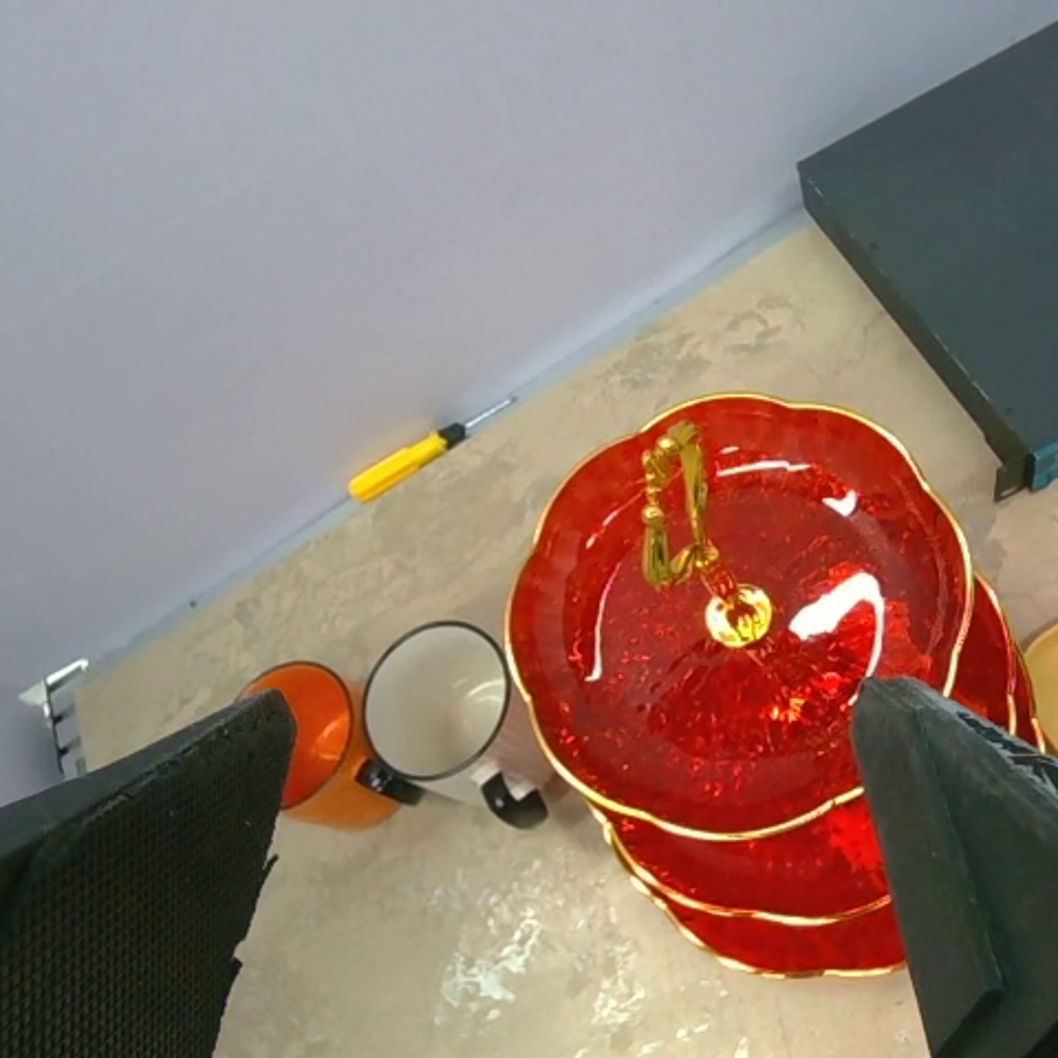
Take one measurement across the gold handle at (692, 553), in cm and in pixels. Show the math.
Actual size ~ 7.8 cm
Endpoints: (649, 451), (731, 646)
Apparent size = sqrt((731 - 649)**2 + (646 - 451)**2) = 212 px
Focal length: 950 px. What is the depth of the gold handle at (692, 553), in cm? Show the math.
Distance from the camera = focal length * actual size / apparent size = 950 * 7.8 / 212 = 35.0 cm
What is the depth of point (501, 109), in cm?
57.0
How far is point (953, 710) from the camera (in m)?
0.124
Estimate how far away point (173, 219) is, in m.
0.532
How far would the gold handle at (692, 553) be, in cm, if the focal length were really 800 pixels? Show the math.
Distance from the camera = focal length * actual size / apparent size = 800 * 7.8 / 212 = 29.4 cm
